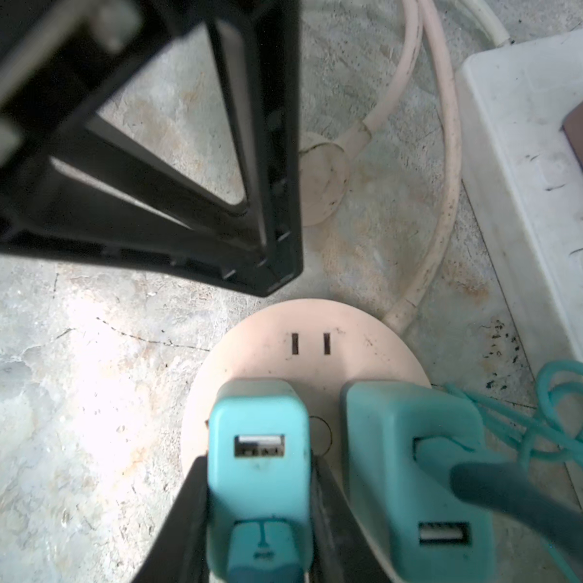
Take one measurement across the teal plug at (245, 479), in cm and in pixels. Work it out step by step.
Physical span ≈ 2.5 cm
Endpoints: (207, 480), (309, 478)
Span in pixels = √((309 - 207)² + (480 - 478)²) = 102 px
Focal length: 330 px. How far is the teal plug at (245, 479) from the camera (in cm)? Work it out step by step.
Depth = focal length · physical span / span in pixels = 330 · 2.5 / 102 = 8.1 cm
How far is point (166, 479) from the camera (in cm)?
14.7
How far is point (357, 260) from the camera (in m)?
0.165
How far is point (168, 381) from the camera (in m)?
0.153
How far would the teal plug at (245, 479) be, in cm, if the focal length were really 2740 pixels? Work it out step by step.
Depth = focal length · physical span / span in pixels = 2740 · 2.5 / 102 = 67.2 cm
